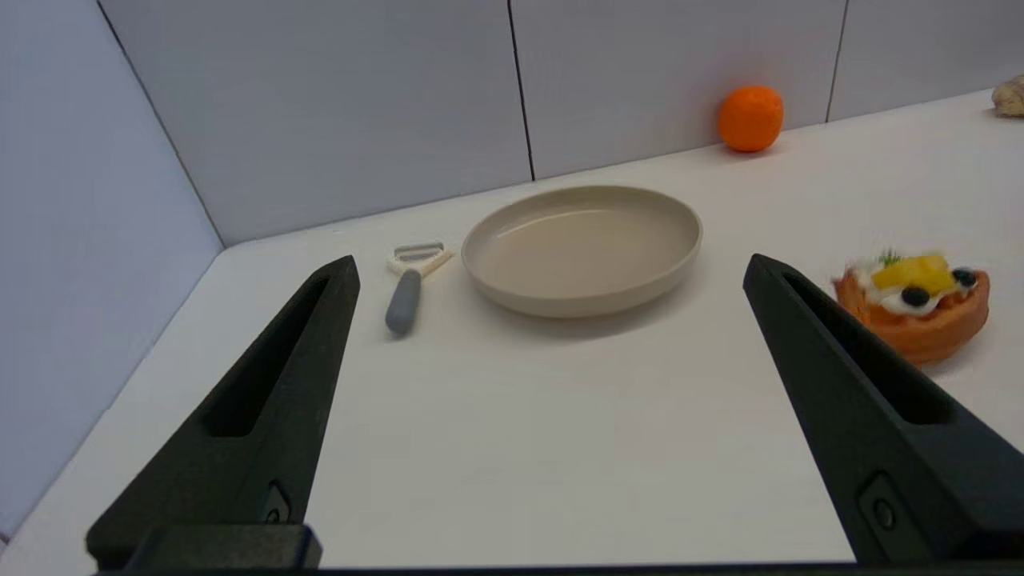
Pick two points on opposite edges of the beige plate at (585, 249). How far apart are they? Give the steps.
Actual size ≈ 20.5 cm
Edge pixels: (465, 265), (701, 237)
Apparent size = √((701 - 465)² + (265 - 237)²) = 238 px
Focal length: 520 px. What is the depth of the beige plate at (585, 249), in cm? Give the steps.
Depth = focal length × actual size / apparent size = 520 × 20.5 / 238 = 44.8 cm
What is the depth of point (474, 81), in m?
0.594
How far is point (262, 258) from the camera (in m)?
0.600
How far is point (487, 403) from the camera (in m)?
0.345
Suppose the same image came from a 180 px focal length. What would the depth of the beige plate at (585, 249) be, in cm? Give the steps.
Depth = focal length × actual size / apparent size = 180 × 20.5 / 238 = 15.5 cm
